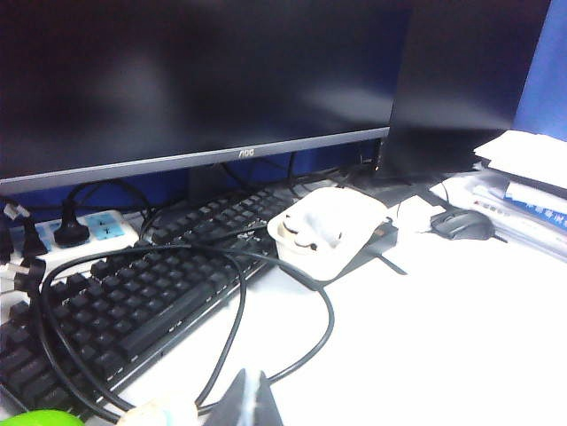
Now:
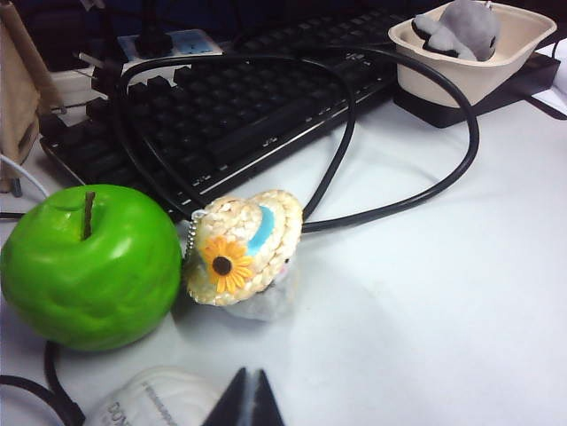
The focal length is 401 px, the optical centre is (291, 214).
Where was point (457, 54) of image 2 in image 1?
[316, 247]
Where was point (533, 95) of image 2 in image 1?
[383, 254]
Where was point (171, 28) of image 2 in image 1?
[87, 212]
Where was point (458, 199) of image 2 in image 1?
[327, 360]
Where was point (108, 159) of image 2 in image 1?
[31, 366]
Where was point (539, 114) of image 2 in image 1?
[387, 270]
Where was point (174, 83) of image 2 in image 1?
[91, 277]
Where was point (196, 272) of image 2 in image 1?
out of view
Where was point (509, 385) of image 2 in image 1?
out of view
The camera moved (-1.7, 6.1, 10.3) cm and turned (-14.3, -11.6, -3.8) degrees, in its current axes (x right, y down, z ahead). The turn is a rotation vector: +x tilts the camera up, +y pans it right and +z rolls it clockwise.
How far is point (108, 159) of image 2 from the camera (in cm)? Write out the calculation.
In image 1: (31, 366)
Lens distortion: small
Corrected for the turn = (31, 366) rotated by (14.3, 11.6, 3.8) degrees = (139, 238)
Shift in y = 238 − 159 = 79 px
Pixels from centre = 238 − 214 = 24 px
Depth = (focal length × move down − pixels from centre × move ahead) ÷ shift = (401 × 6.1 − 24 × 10.3) ÷ 79 = (2446.1 − 247.2) ÷ 79 = 2198.9 ÷ 79 = 27.8 cm
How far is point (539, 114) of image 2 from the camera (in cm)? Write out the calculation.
In image 1: (387, 270)
Lens distortion: small
Corrected for the turn = (387, 270) rotated by (14.3, 11.6, 3.8) degrees = (477, 179)
Shift in y = 179 − 114 = 65 px
Pixels from centre = 179 − 214 = -35 px
Depth = (focal length × move down − pixels from centre × move ahead) ÷ shift = (401 × 6.1 − (-35) × 10.3) ÷ 65 = (2446.1 − (-360.5)) ÷ 65 = 2806.6 ÷ 65 = 43.2 cm
